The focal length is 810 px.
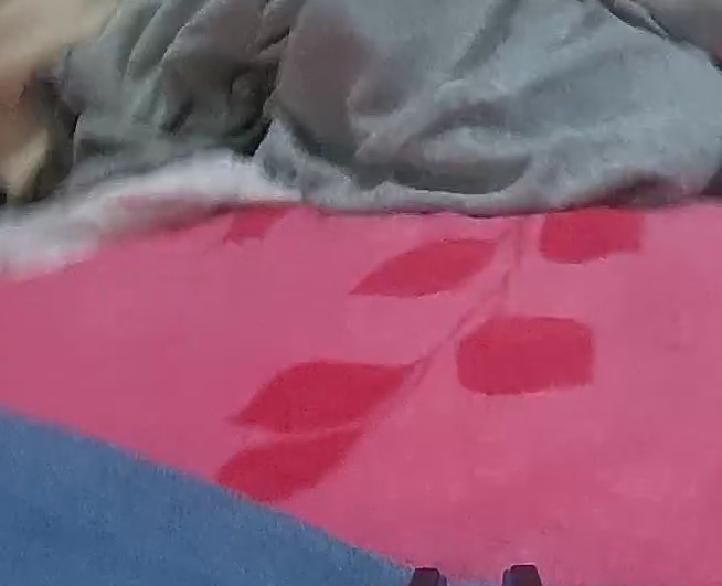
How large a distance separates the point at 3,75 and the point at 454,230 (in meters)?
0.30

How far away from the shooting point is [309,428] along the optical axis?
24.1 centimetres

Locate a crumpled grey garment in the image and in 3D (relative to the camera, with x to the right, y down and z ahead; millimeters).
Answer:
(465, 78), at (46, -101, 376)

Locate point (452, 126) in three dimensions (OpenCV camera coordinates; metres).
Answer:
(0.040, -0.077, 0.373)

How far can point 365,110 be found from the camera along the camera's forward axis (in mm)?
396

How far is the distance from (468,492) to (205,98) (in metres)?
0.34

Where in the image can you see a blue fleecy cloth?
[43, 542]

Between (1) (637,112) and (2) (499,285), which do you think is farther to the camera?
(1) (637,112)

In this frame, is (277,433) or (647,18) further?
(647,18)

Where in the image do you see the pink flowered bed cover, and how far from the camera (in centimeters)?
(707, 411), 21.3 centimeters

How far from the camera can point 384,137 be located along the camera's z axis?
0.39 metres

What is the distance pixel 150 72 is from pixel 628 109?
0.914ft

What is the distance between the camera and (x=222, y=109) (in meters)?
0.47

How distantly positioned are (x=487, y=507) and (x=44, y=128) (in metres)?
0.40

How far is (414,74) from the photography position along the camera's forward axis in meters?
0.38

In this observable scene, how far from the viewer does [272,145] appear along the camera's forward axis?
1.442ft

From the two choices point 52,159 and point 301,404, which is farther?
point 52,159

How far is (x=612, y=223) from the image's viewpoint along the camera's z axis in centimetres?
32.8

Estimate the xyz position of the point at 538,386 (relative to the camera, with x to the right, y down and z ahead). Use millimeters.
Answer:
(53, 28, 241)

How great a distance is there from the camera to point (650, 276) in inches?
11.32
